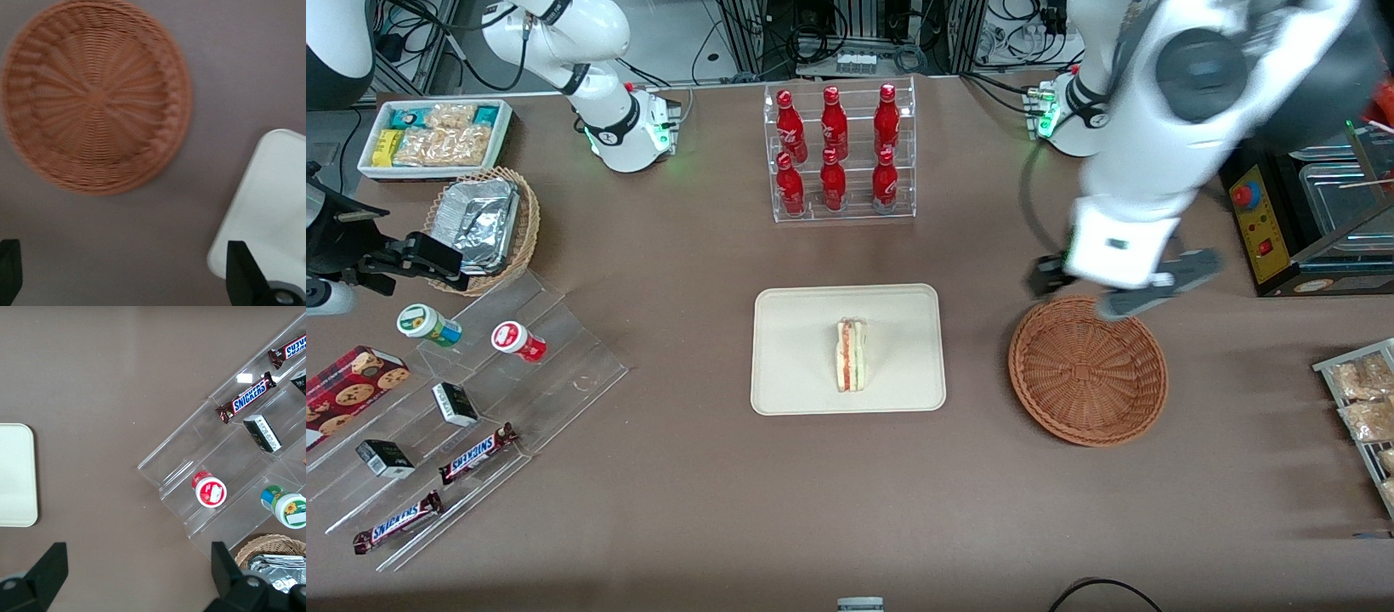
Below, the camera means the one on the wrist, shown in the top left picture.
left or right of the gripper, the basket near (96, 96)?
Left
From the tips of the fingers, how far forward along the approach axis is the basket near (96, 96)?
41.2 centimetres
